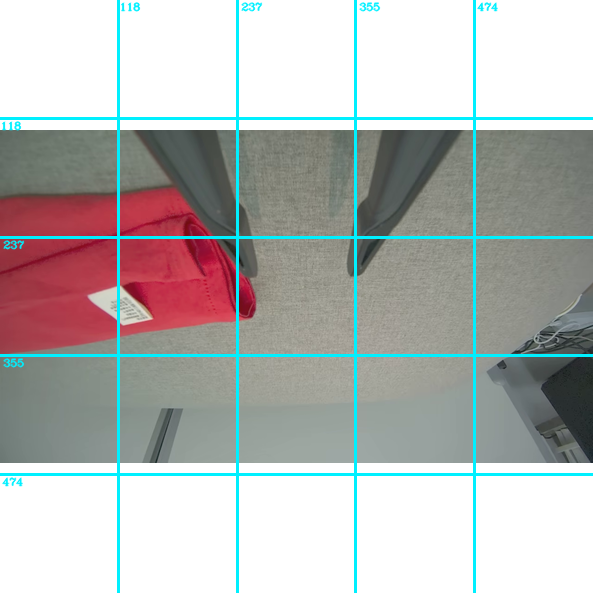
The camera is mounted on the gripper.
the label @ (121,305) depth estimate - 14.6 centimeters.
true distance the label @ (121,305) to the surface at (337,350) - 18.7 centimeters.
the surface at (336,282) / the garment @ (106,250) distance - 14.3 centimeters.
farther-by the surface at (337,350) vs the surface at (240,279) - 7.6 centimeters.
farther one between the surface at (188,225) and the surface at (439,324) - The surface at (439,324).
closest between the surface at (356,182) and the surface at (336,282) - The surface at (356,182).
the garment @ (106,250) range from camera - 12.3 centimeters.
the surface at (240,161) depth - 11.6 centimeters.
